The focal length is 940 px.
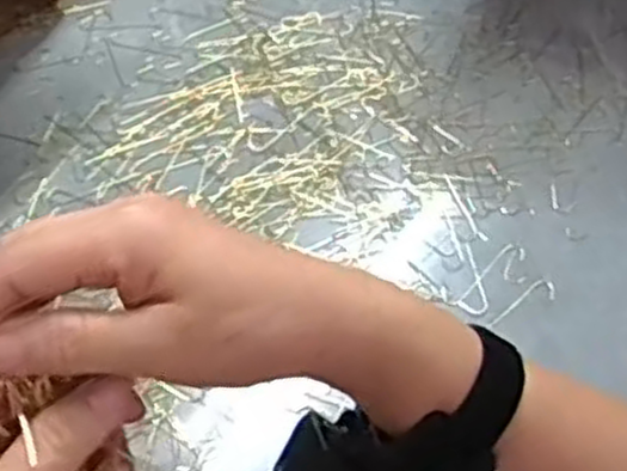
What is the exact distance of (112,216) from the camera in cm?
32.0

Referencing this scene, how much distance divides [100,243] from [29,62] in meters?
0.455

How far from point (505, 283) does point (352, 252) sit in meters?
0.097

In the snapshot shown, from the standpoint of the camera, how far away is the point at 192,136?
66.3 cm

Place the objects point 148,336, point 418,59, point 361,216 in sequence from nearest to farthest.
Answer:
1. point 148,336
2. point 361,216
3. point 418,59

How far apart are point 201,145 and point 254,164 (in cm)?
4.1

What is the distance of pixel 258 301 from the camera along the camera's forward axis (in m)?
0.316

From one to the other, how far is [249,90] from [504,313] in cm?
26.2

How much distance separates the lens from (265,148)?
65.3cm

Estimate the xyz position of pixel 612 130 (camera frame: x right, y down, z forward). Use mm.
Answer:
(213, -75, 651)

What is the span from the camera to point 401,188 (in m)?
0.624

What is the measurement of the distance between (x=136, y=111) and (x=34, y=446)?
1.330ft

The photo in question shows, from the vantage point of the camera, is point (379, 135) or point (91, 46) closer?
point (379, 135)

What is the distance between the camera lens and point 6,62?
723 millimetres

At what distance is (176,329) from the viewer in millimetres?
313

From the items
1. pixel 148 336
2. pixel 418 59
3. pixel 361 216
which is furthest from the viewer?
pixel 418 59

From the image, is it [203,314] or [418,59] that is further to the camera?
[418,59]

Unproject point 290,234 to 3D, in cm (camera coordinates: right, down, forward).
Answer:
(-1.4, 0.0, 60.2)

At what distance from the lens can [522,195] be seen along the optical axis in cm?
61.5

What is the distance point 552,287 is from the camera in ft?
1.841

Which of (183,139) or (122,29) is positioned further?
(122,29)

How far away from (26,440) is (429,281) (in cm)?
30.9

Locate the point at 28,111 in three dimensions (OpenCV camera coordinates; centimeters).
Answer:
(-19.8, -8.7, 68.5)
